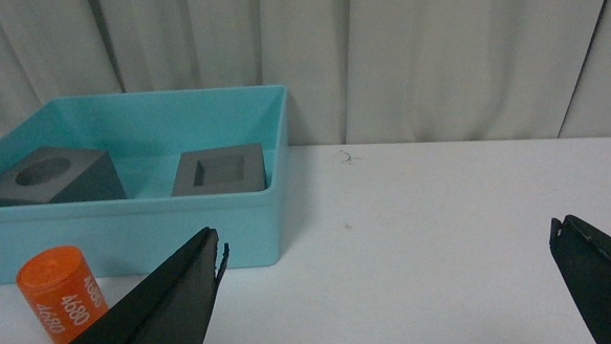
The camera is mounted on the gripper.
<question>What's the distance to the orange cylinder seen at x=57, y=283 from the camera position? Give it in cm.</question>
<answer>31.4cm</answer>
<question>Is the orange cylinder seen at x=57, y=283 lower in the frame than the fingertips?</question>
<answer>yes</answer>
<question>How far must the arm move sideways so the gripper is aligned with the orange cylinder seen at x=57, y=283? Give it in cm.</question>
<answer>left 22.1cm</answer>
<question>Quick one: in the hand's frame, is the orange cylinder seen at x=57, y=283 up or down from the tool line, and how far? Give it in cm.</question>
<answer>down 18.4cm</answer>
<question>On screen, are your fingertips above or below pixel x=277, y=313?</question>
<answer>above</answer>
